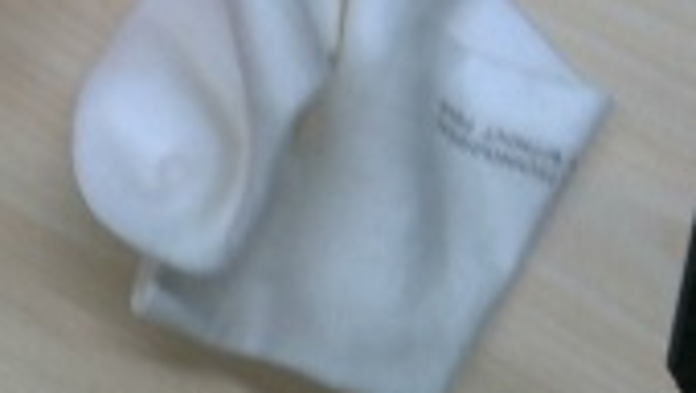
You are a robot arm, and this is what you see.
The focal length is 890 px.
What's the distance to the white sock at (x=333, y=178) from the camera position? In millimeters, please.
approximately 200mm
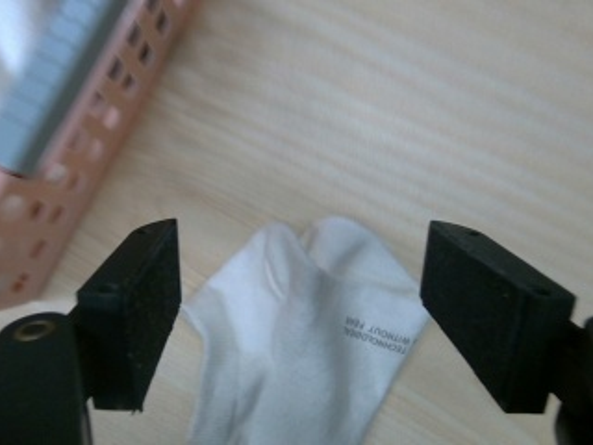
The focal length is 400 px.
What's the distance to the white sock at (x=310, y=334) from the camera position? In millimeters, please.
approximately 176mm
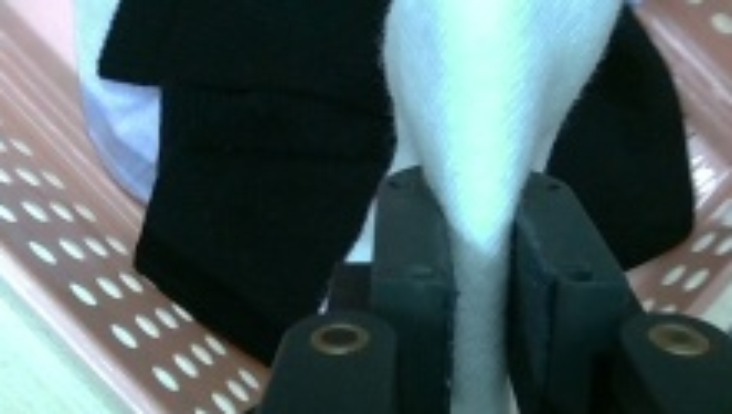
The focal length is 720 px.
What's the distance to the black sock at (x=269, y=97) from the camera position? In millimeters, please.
approximately 229mm
